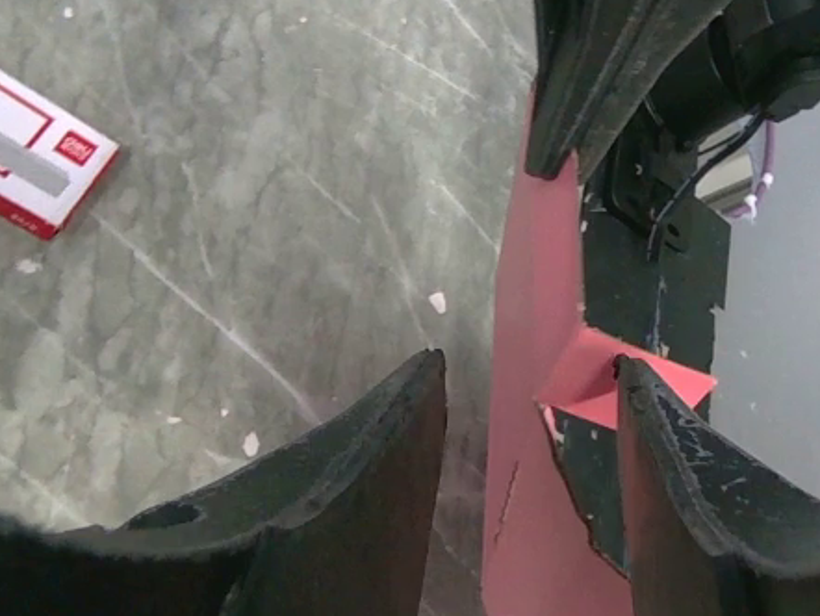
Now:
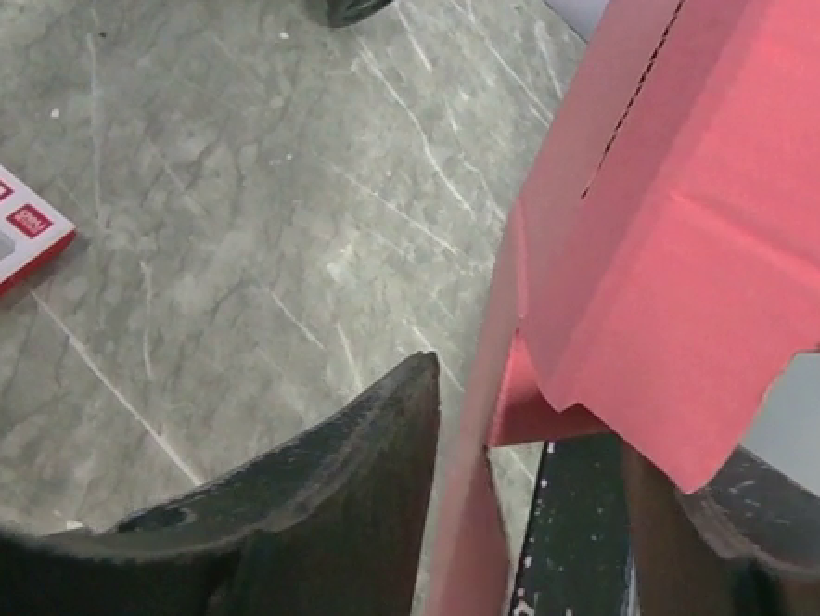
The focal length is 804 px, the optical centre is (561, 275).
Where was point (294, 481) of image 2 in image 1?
on the gripper
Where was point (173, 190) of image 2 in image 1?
[197, 79]
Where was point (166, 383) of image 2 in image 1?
[226, 280]
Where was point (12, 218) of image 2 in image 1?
[59, 148]
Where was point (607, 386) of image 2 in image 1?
moved
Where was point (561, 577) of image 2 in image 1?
hidden
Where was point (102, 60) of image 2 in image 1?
out of view
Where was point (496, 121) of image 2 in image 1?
out of view
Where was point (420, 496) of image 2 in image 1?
on the gripper
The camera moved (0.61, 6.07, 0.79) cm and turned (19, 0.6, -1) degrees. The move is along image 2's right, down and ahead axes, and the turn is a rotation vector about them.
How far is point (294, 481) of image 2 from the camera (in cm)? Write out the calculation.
Same point in image 1: it moves with the camera, so can't triangulate
Estimated depth ≈ 8.6 cm
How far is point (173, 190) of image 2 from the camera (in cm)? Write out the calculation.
Same point in image 1: (197, 79)
Lens distortion: small
Corrected for the turn = (197, 79) rotated by (-19, -0.6, 1) degrees = (197, 343)
Parallax in y = 343 - 190 = 153 px
Pixels from centre = 343 - 275 = 68 px
Depth = (focal length * move down - pixels from centre * move ahead) / parallax = (804 * 6.07 - 68 * 0.79) / 153 = (4880.28 - 53.72) / 153 = 4826.56 / 153 = 31.5 cm
